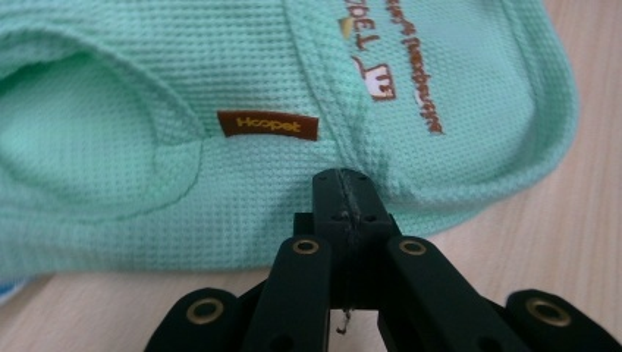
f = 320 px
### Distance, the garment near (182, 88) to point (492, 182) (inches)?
3.9

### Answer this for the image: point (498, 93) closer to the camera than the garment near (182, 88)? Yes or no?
no

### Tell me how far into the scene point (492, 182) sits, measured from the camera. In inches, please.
4.0

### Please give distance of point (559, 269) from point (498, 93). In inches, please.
2.8

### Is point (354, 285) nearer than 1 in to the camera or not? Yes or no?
no

